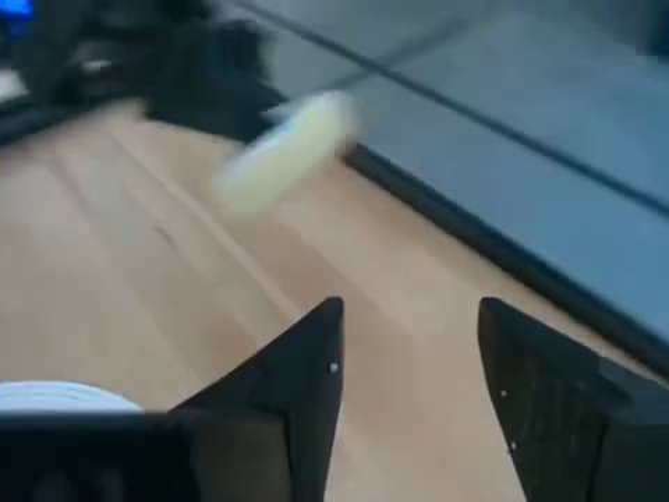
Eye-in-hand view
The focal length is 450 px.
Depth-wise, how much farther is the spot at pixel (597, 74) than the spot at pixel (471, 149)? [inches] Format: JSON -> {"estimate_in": 11.9}
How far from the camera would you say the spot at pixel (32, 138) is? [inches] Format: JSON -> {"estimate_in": 21.8}
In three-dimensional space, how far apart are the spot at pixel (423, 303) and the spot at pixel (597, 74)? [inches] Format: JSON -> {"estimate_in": 95.8}
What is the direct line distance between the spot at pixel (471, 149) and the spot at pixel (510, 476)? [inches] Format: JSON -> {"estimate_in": 70.5}
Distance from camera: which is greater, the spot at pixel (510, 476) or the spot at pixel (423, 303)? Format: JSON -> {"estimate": "spot at pixel (423, 303)"}
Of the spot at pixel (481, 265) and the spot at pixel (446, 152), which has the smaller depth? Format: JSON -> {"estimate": "spot at pixel (481, 265)"}
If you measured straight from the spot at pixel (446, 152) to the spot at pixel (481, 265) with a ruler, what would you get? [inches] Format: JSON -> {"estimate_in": 63.6}
